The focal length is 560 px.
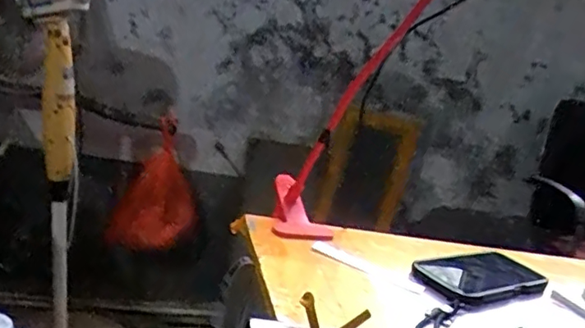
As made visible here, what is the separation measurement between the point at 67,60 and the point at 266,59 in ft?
1.969

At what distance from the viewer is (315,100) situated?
169.3 cm

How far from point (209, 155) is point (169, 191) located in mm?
156

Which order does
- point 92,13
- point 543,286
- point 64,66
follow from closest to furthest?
point 543,286 → point 64,66 → point 92,13

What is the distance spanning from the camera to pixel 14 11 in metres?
1.121

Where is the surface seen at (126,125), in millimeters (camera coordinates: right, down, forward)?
(-451, -106, 1532)

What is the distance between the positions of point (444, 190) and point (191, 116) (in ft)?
2.646

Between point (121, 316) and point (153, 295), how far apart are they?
0.382 ft

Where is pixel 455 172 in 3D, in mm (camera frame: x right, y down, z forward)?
(467, 25, 1618)

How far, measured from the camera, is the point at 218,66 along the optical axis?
1.612 m

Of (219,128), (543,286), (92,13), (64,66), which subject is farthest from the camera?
(219,128)

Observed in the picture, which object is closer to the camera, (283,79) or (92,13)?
(92,13)

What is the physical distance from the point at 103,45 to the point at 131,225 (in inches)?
19.07

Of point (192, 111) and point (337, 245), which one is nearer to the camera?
point (337, 245)

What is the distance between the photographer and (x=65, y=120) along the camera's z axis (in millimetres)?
1218

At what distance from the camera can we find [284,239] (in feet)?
1.996

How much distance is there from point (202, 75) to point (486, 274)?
3.752 ft

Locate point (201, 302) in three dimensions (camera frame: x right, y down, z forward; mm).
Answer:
(-261, 401, 1624)

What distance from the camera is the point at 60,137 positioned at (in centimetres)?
121.6

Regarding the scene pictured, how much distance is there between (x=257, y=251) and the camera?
581mm

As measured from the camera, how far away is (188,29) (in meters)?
1.527

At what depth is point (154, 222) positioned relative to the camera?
153.2cm
